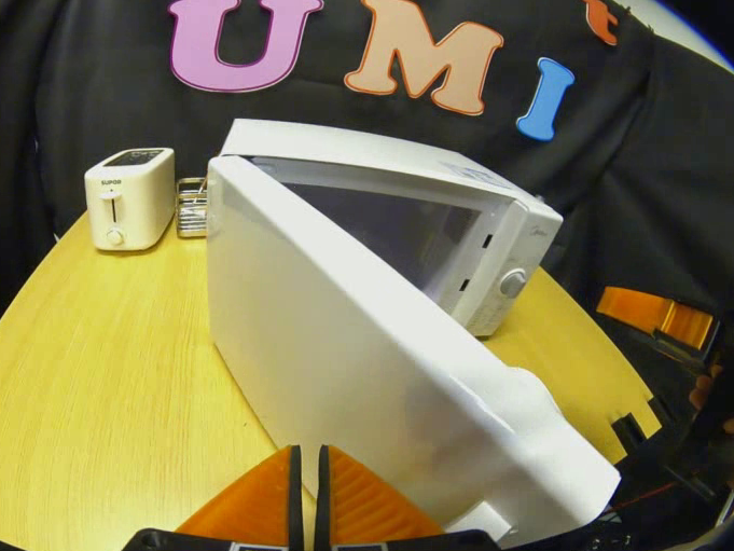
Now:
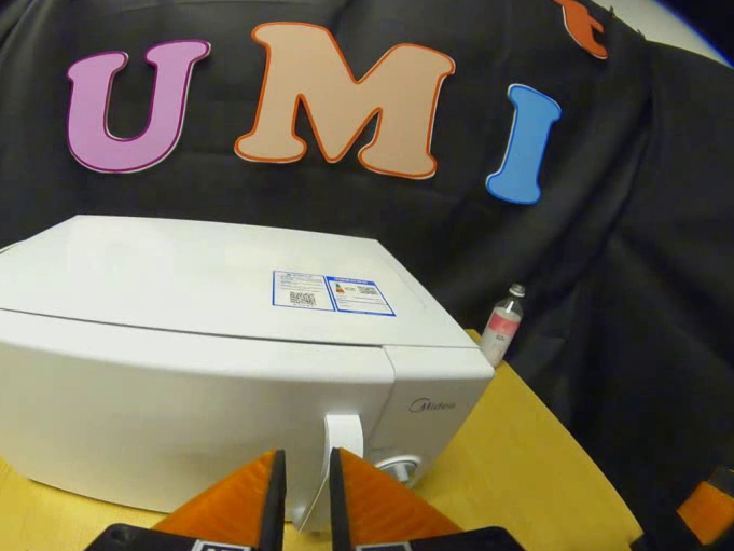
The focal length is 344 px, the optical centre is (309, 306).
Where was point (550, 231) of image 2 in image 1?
[558, 162]
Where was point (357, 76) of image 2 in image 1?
[436, 40]
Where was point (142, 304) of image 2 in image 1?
[411, 168]
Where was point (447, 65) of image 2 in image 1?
[498, 40]
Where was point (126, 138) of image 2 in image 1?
[238, 64]
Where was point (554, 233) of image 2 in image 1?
[561, 164]
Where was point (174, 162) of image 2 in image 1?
[284, 86]
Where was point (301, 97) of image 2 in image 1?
[396, 50]
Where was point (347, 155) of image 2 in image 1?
[424, 94]
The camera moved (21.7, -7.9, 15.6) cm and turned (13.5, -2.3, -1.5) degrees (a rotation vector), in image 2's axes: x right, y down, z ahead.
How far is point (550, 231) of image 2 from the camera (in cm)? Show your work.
Match in image 1: (558, 162)
Lens distortion: too large to triangulate
Depth by eye ~ 58.0 cm
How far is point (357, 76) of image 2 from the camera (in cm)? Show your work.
Match in image 1: (436, 40)
Lens distortion: too large to triangulate
Depth by eye ~ 43.2 cm
